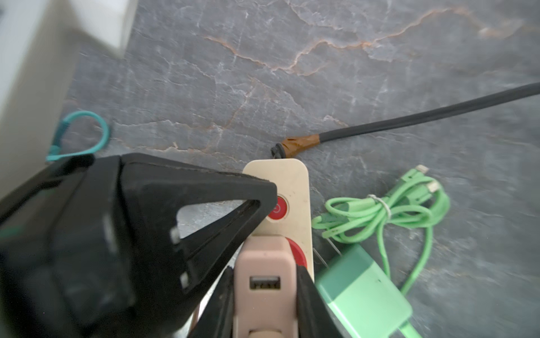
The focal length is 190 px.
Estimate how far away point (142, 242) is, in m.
0.06
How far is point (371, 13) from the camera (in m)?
0.16
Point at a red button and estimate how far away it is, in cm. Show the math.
Position in the image: (278, 208)
Endpoints: (274, 219), (284, 200)
Size in the image = √((284 - 274)² + (219 - 200)²) = 21 px
Real size ≈ 1.4 cm
Depth = focal length · real size / size in the image = 190 · 1.4 / 21 = 12.7 cm
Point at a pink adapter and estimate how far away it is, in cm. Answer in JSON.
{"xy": [264, 295], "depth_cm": 7.5}
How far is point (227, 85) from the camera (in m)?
0.16
